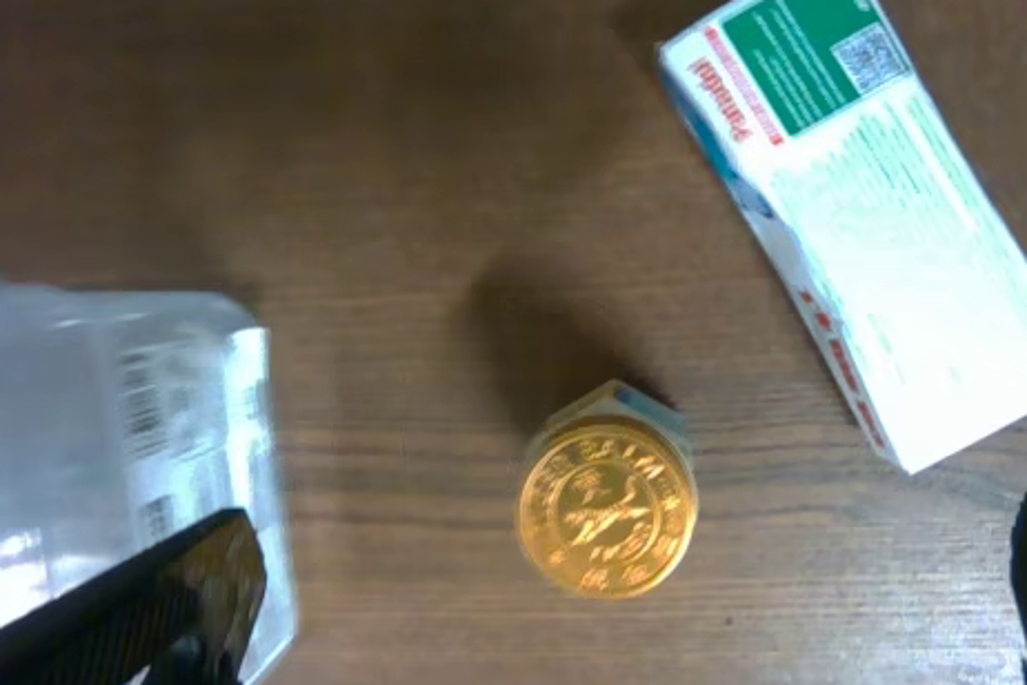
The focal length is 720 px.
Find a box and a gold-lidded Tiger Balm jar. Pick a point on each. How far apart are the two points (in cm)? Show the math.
Box: at (952, 350), depth ≈ 16.9 cm
Gold-lidded Tiger Balm jar: at (610, 490), depth ≈ 15.7 cm
Offset in the image plane ≈ 8.6 cm
Depth offset = 16.9 - 15.7 = 1.2 cm
Straight-line distance = √(offset in the image plane² + depth offset²) = √(8.6² + 1.2²) = 8.7 cm
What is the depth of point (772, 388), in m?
0.20
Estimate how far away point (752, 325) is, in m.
0.20
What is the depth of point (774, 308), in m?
0.20
